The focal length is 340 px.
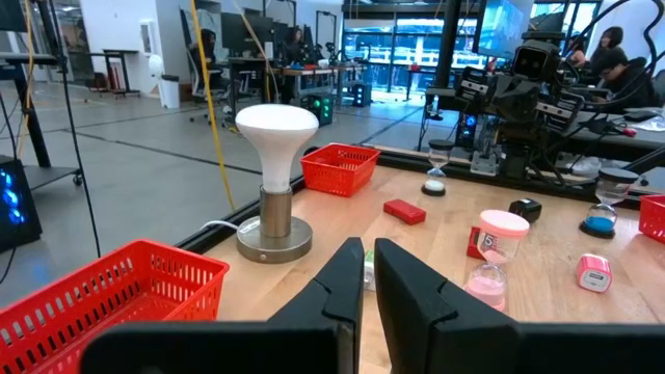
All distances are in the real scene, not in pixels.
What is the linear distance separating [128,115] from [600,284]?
19.236ft

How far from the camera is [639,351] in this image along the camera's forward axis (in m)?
0.036

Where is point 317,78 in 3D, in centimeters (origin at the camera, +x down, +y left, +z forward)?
(-174.3, 27.7, 521.4)

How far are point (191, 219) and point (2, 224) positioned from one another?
950 millimetres

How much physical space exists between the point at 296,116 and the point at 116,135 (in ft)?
15.188

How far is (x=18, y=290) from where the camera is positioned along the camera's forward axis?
1.560 metres

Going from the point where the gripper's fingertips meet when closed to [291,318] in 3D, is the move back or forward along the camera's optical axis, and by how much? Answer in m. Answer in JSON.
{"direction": "back", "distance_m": 0.050}

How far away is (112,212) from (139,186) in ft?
1.588

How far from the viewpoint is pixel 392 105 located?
5335 millimetres

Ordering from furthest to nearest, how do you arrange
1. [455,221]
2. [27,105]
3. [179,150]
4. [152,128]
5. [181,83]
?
[181,83]
[152,128]
[179,150]
[27,105]
[455,221]

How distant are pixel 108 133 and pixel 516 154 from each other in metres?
4.755

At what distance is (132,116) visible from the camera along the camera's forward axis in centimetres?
495.8

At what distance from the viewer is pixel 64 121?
4.180 metres

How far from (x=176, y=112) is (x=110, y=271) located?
218.54 inches

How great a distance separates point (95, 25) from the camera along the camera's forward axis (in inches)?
205.01

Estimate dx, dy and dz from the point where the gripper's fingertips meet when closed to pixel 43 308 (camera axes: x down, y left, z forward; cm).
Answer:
(7.0, 23.3, 14.4)

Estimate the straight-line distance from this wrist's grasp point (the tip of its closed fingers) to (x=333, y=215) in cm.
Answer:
42.2

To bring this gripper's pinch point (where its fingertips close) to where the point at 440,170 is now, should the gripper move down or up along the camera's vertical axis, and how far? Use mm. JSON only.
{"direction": "up", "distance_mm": 59}

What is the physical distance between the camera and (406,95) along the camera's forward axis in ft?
16.540

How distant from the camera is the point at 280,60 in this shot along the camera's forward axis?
4.638 m

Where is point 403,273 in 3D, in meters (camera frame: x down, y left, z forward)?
(0.019, -0.016, 0.079)

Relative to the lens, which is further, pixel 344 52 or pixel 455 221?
pixel 344 52

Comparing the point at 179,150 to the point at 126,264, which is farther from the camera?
the point at 179,150

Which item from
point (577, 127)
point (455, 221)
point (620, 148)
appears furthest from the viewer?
point (577, 127)

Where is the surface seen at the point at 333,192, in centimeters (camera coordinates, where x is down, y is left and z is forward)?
(0.3, 0.4, 60.6)

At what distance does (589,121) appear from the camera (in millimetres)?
962

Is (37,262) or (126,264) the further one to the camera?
(37,262)
